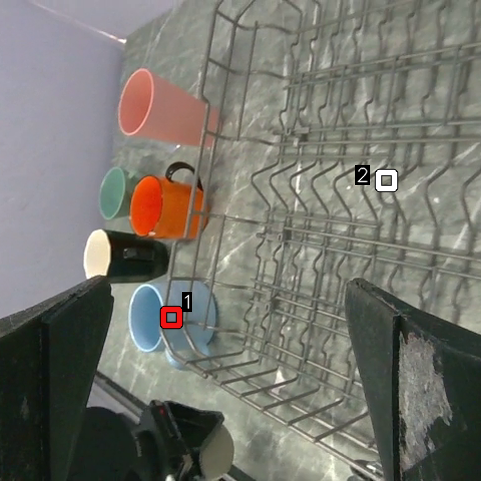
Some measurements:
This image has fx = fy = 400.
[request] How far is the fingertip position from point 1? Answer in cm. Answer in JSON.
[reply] {"value_cm": 37.8}
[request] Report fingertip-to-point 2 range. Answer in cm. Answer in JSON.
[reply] {"value_cm": 29.4}
